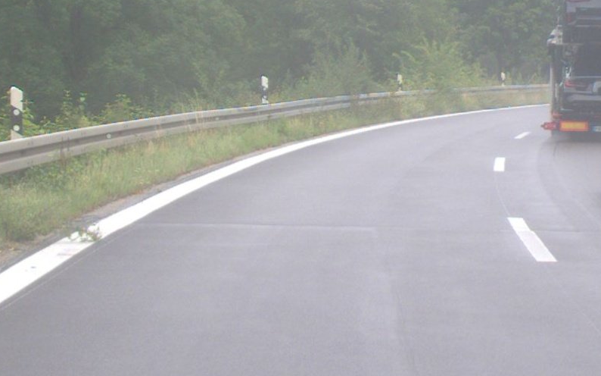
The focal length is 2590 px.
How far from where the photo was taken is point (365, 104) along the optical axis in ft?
212

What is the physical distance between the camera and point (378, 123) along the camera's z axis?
63365mm

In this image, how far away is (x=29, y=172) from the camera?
24921mm

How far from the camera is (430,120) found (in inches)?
2785

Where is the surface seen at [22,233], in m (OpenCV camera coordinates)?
(-2.28, 0.37, 21.34)

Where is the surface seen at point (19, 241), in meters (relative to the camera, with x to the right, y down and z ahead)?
(-2.29, 0.43, 21.17)

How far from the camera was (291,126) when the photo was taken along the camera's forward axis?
51.2 metres

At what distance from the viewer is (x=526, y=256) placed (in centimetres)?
2134

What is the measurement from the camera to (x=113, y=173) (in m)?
29.4

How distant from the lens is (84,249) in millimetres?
21359

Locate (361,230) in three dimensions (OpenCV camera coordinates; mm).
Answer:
(575, 400, 24449)

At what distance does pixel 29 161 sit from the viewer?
83.3 ft

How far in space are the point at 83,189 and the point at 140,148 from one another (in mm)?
7621

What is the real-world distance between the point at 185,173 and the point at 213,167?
3.42m
